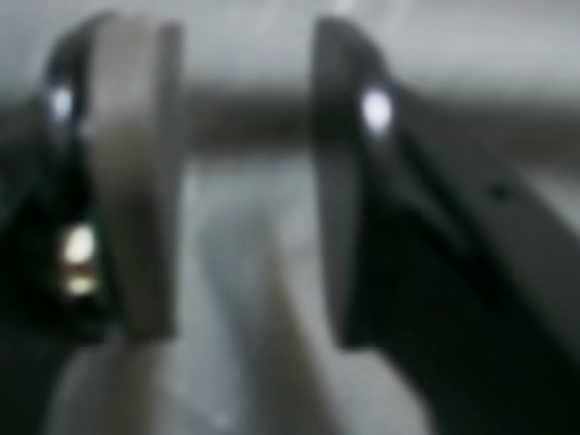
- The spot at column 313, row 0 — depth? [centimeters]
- Roughly 15.3 centimeters
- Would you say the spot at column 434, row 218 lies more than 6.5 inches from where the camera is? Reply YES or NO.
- NO
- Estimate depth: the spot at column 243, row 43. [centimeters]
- Roughly 15.5 centimeters
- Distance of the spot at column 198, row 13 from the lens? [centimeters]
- Roughly 15.4 centimeters
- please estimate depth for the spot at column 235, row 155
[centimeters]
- Roughly 15.8 centimeters
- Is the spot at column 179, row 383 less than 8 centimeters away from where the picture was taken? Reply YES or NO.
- NO
